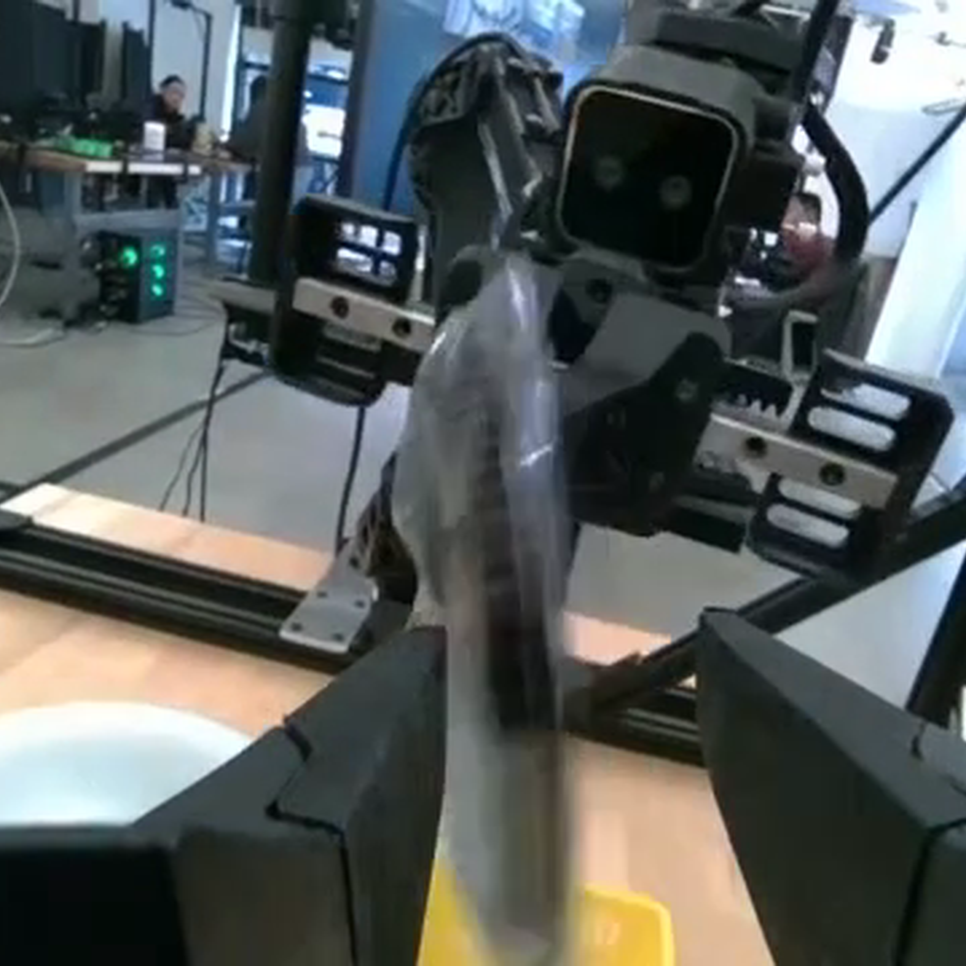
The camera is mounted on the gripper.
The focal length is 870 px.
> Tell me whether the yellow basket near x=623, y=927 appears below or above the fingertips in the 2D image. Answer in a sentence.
In the 2D image, the yellow basket near x=623, y=927 is below the fingertips.
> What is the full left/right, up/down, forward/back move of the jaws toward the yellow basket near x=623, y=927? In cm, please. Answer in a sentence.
Measured from the fingertips in the gripper frame, the yellow basket lies 5.2 cm right, 26.2 cm down and 20.3 cm forward.
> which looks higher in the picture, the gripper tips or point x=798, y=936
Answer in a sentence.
In the picture, the gripper tips appear higher than point x=798, y=936.
